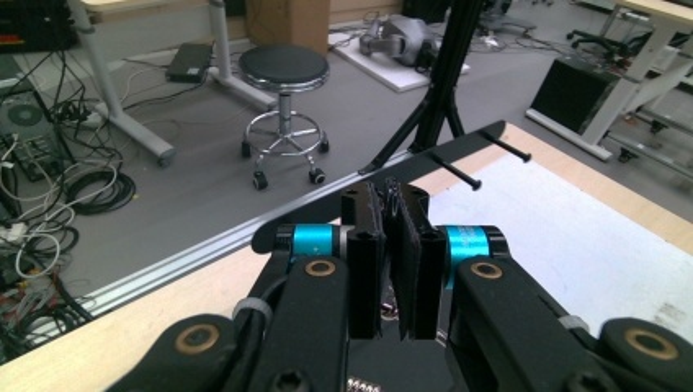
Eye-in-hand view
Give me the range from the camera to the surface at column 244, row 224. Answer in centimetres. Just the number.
128.7
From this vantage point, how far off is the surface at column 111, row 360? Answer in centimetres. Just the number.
32.9
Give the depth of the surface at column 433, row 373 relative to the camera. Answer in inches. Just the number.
13.2
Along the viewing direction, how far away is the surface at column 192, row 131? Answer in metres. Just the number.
1.650
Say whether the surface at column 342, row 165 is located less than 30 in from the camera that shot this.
no
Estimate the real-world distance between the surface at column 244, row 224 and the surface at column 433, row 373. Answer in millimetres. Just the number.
1056
